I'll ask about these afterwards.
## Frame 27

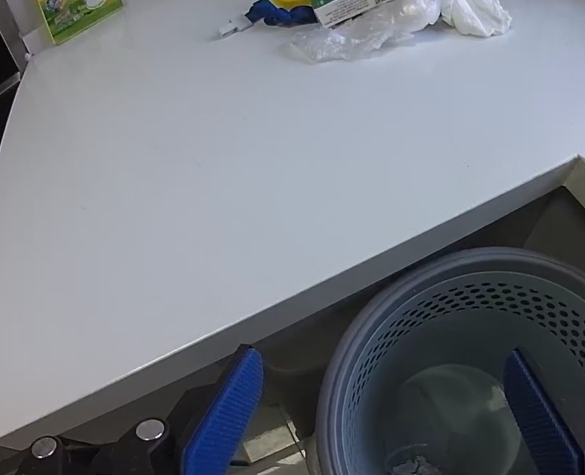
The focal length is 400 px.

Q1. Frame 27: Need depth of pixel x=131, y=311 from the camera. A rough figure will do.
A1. About 23 centimetres.

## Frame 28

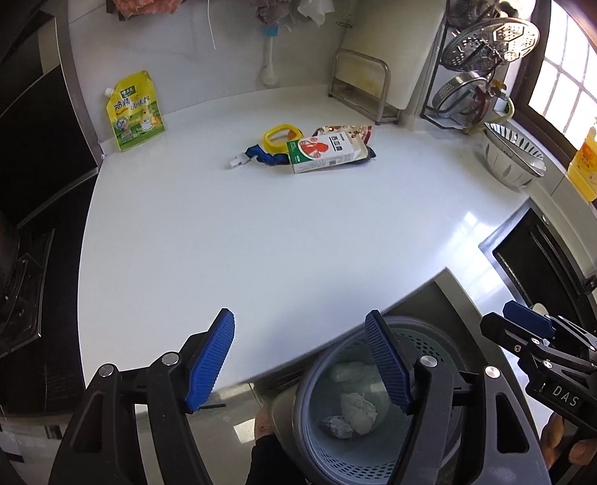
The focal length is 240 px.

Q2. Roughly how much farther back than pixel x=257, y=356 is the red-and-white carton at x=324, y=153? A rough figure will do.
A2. About 14 centimetres.

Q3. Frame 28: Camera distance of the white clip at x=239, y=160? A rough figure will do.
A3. About 37 centimetres.

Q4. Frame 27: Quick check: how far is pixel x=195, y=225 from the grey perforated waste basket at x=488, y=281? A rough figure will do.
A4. About 23 centimetres.

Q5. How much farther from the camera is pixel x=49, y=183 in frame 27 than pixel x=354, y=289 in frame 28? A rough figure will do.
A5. 6 centimetres.

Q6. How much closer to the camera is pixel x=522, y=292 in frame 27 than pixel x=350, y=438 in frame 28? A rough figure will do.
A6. 7 centimetres.

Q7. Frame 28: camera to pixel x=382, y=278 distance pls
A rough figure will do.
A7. About 26 centimetres.

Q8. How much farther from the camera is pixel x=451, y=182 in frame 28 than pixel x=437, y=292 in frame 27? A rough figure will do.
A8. 10 centimetres.

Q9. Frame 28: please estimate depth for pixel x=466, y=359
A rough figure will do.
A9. About 26 centimetres.

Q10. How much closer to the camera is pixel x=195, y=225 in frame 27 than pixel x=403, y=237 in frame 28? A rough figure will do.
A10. 5 centimetres.

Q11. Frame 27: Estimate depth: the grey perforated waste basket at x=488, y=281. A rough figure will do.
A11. About 30 centimetres.

